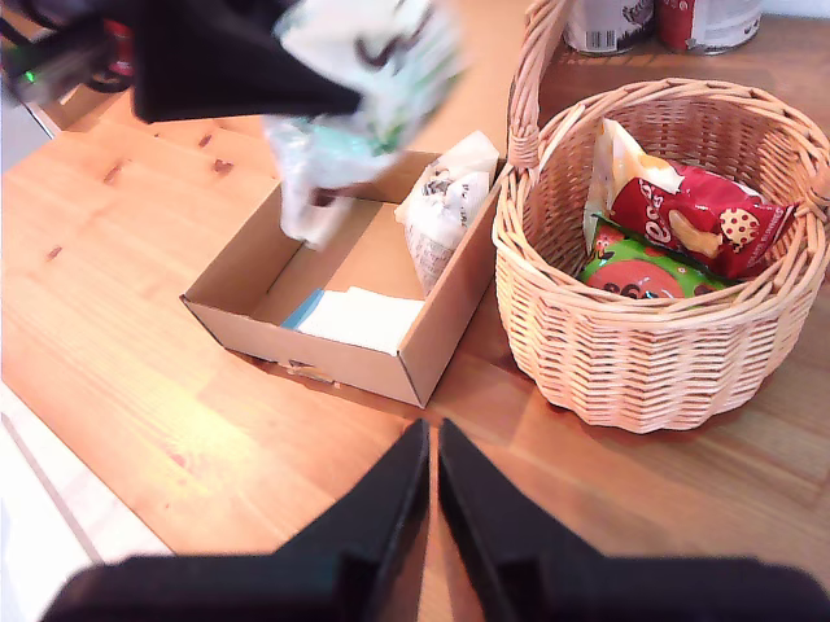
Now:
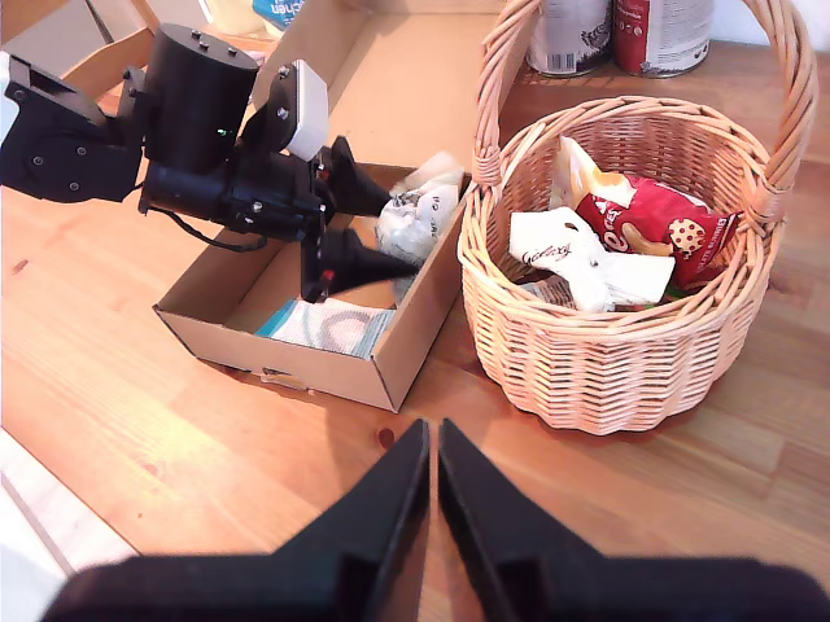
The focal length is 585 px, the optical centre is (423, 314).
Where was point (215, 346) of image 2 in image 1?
[242, 337]
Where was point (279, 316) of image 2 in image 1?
[305, 307]
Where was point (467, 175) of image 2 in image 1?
[501, 160]
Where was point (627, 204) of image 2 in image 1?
[674, 190]
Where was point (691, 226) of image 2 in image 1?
[745, 216]
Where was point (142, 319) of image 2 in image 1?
[172, 308]
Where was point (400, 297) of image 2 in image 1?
[428, 288]
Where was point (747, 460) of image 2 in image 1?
[797, 467]
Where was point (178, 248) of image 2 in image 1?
[208, 235]
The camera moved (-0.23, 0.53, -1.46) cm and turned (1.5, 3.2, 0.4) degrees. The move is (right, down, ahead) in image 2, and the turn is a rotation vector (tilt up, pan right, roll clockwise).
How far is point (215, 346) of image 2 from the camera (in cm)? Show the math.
In image 1: (242, 337)
Lens distortion: small
Corrected for the turn = (242, 337) rotated by (-1.5, -3.2, -0.4) degrees = (205, 354)
Disparity in x = 205 - 215 = -10 px
Pixels from centre = 205 - 423 = -218 px
Depth = (focal length × move right - pixels from centre × move ahead) / disparity = (585 × (-0.23) - (-218) × (-1.46)) / (-10) = (-134.55 - 318.28) / (-10) = -452.83 / (-10) = 45.3 cm
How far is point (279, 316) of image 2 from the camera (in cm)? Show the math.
In image 1: (305, 307)
Lens distortion: small
Corrected for the turn = (305, 307) rotated by (-1.5, -3.2, -0.4) degrees = (271, 323)
Disparity in x = 271 - 279 = -8 px, too small to triangulate
Depth ≈ 51.0 cm
